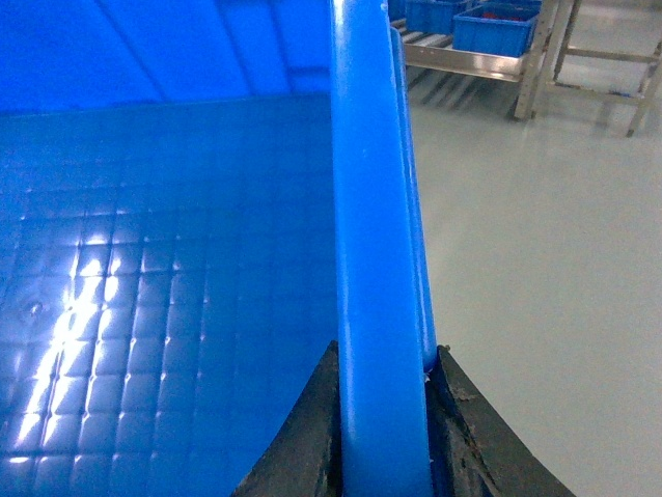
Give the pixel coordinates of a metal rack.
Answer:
(466, 61)

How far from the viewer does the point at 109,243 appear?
0.893 ft

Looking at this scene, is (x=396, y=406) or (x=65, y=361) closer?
(x=396, y=406)

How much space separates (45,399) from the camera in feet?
0.78

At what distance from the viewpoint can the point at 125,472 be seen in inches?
8.48

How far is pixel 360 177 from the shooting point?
0.09 m

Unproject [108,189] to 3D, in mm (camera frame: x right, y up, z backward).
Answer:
(-153, 41, -287)

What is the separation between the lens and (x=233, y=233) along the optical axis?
26.5 centimetres

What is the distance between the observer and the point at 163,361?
23.7 cm

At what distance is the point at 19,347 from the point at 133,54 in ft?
0.64

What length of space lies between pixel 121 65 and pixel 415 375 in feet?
0.94

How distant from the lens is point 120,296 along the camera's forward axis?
0.844 ft

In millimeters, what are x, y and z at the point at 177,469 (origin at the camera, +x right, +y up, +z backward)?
(-79, -115, -213)

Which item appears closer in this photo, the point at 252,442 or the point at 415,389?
the point at 415,389

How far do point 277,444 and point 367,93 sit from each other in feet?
0.25

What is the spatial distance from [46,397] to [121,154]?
0.16 meters

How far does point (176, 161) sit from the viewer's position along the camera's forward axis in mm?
289

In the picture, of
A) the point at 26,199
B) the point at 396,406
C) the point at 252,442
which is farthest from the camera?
the point at 26,199
